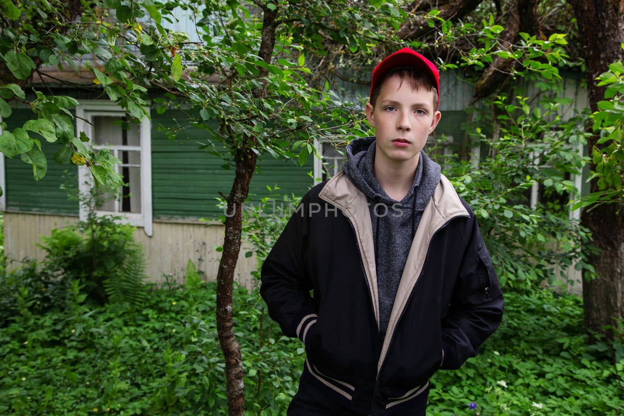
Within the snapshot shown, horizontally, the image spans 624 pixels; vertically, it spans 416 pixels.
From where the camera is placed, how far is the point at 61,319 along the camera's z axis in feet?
19.3

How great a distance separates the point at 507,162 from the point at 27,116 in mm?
7872

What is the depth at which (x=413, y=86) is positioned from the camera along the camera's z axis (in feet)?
5.50

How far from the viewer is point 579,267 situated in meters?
4.10

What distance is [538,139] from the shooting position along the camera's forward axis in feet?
13.7

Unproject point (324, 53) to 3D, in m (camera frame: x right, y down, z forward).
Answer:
(0.08, -1.00, 2.85)

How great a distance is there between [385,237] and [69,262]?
6.26 metres

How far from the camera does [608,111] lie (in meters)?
2.35

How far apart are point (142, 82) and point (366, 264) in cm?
167

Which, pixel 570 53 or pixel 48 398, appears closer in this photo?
pixel 48 398

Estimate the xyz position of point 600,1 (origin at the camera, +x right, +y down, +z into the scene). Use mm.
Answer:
(2771, -1982, 4230)

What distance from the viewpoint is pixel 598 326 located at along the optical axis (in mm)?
4609

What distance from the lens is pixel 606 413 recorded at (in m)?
3.51

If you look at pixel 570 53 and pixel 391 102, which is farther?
pixel 570 53

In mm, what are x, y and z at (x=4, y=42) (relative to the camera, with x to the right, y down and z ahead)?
(-1089, -585, 1561)

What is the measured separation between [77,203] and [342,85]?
512 cm

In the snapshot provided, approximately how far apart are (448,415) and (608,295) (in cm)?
232

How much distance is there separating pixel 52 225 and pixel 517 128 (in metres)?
7.77

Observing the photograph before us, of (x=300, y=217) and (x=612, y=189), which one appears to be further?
(x=612, y=189)

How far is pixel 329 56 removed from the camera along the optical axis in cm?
601

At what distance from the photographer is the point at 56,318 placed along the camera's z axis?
584 centimetres

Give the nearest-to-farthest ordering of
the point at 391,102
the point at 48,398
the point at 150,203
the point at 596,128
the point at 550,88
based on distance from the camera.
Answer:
the point at 391,102
the point at 596,128
the point at 48,398
the point at 550,88
the point at 150,203

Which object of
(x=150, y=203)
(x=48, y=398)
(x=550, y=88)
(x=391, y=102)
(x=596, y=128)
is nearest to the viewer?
(x=391, y=102)
